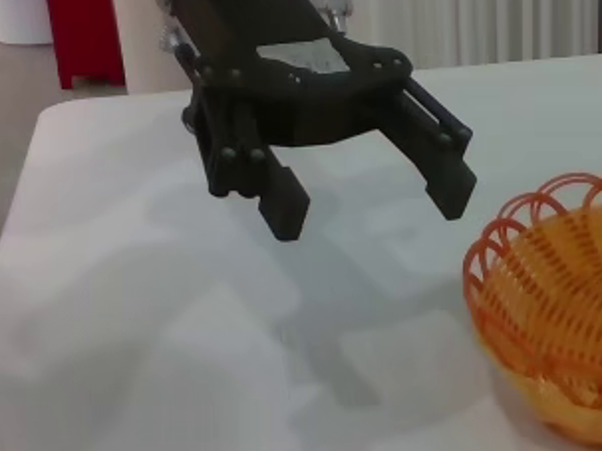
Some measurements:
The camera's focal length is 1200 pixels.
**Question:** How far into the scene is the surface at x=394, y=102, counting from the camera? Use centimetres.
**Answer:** 46.9 cm.

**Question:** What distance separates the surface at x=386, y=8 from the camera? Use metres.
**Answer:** 1.671 m.

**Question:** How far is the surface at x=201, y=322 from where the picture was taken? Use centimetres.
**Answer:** 52.6 cm.

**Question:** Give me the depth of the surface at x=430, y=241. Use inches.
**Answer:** 23.1 in.

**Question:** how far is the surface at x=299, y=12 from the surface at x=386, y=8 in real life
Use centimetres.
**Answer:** 120.8 cm.

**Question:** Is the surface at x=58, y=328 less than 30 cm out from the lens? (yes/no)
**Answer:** No.

